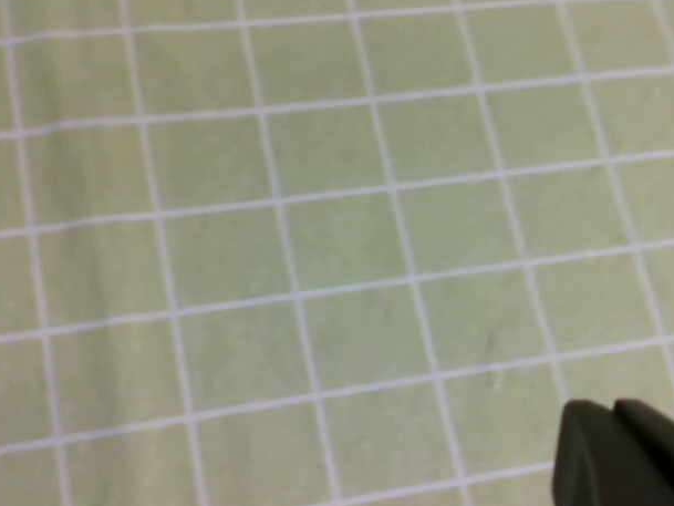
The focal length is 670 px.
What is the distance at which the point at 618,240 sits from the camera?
285mm

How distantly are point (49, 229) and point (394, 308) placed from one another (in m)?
0.137

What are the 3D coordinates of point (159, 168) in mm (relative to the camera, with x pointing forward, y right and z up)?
(271, -71, 34)

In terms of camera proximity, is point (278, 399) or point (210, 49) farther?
point (210, 49)

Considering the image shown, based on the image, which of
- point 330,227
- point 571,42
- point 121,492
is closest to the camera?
point 121,492

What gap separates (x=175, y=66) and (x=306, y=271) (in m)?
0.102

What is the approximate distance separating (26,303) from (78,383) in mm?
36

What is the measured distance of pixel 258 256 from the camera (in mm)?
266

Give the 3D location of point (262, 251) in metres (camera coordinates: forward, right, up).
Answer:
(0.267, -0.030, 0.000)

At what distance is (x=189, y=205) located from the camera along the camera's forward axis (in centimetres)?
26.9

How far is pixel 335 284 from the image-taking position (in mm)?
267

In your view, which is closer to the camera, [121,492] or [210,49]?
[121,492]

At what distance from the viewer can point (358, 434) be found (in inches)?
9.96

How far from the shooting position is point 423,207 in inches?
11.00

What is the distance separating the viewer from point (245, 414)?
0.251m

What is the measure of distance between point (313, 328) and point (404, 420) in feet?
0.163

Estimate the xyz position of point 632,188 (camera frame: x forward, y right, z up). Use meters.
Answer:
(0.292, 0.127, 0.028)

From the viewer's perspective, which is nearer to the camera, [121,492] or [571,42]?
[121,492]

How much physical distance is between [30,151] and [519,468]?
0.741 feet

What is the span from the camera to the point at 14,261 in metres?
0.256

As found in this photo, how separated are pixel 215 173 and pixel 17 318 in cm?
9.2

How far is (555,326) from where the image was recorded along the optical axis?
27.2cm

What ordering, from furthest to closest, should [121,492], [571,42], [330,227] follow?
[571,42]
[330,227]
[121,492]
